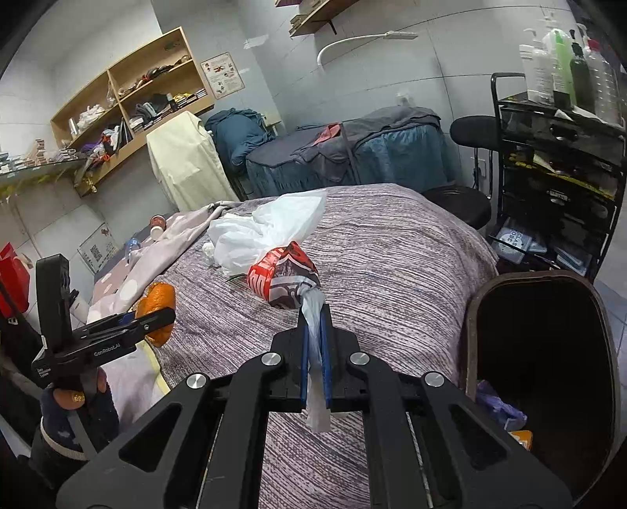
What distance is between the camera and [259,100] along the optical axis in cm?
246.7

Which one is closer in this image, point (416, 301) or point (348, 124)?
point (416, 301)

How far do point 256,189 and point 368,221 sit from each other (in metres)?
1.941

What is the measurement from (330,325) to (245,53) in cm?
333.9

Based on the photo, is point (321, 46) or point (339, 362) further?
point (321, 46)

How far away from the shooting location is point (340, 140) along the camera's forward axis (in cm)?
79.0

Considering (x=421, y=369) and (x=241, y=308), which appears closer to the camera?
(x=421, y=369)

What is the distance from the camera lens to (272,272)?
115mm

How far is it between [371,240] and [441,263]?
87mm

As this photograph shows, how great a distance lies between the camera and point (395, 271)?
23.1cm

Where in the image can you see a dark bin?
(549,352)

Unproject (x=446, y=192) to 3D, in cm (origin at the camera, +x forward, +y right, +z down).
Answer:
(79.9, 50.1, -23.2)

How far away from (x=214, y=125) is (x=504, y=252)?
2.696 meters

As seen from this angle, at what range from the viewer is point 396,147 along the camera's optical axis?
78.6 cm

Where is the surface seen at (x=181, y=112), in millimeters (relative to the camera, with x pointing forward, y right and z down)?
(1447, -1047, -1102)

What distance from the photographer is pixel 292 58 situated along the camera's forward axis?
1652 millimetres

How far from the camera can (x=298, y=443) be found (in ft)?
0.438

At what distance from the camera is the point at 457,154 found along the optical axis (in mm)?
978
